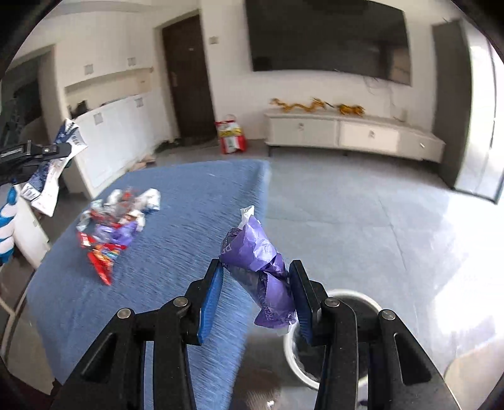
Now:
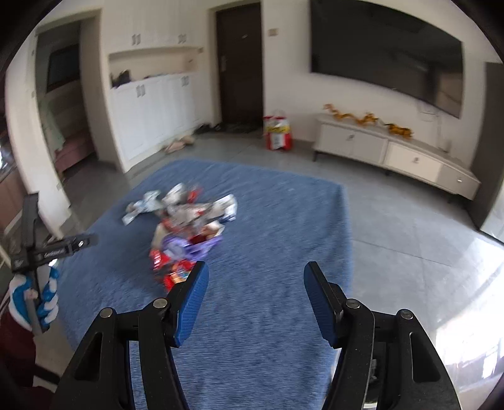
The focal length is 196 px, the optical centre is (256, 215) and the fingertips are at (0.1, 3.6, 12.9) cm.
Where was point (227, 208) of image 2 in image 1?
[151, 200]
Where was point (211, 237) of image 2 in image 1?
[130, 222]
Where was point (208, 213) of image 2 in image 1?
[131, 205]
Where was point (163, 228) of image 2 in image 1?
[96, 222]
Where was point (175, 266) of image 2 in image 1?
[99, 246]
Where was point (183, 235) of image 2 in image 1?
[108, 224]
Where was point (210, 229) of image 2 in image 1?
[131, 217]
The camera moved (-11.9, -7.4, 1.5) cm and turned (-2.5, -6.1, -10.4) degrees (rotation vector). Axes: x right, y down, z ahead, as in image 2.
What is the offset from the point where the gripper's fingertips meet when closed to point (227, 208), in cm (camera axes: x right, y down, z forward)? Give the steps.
In image 1: (151, 200)
Lens distortion: too large to triangulate
Depth by eye ≈ 38.4 cm
Right of the camera ≈ -5.6 cm
Down from the camera ≈ -1.2 cm
From the fingertips = (right, down, depth) - fingertips = (-5.6, -1.2, 38.4) - (0.1, 3.6, 12.9) = (-5.7, -4.8, 25.5) cm
Would the fingertips close on that exact spot? no
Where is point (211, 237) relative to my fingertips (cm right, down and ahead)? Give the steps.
In image 1: (130, 222)
Lens distortion: too large to triangulate
Depth by eye ≈ 31.7 cm
Right of the camera = (x - centre x) · depth / focal length = (211 - 256) · 31.7 / 196 = -7.3 cm
Down from the camera = (y - centre y) · depth / focal length = (237 - 215) · 31.7 / 196 = 3.6 cm
From the fingertips = (right, down, depth) - fingertips = (-7.3, 3.6, 31.7) - (0.1, 3.6, 12.9) = (-7.4, 0.0, 18.8) cm
Would the fingertips close on that exact spot? no
